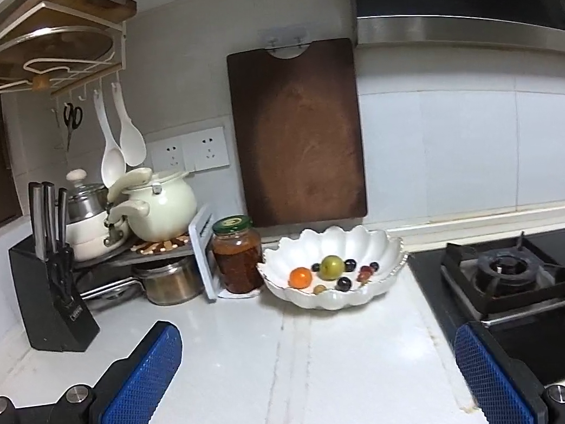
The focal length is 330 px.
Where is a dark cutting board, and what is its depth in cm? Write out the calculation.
Pixel: (302, 134)
Endpoints: (290, 57), (308, 224)
Apparent size = √((308 − 290)² + (224 − 57)²) = 168 px
True size ≈ 36.5 cm
Distance = focal length × true size / apparent size = 330 × 36.5 / 168 = 71.7 cm
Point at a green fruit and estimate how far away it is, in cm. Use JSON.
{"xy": [330, 267], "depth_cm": 64.9}
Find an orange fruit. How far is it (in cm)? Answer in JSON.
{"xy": [299, 275], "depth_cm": 63.9}
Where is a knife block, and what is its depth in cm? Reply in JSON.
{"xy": [53, 295], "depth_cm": 45.3}
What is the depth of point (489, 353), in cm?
8.6
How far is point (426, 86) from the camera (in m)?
0.666
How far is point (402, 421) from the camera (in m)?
0.335
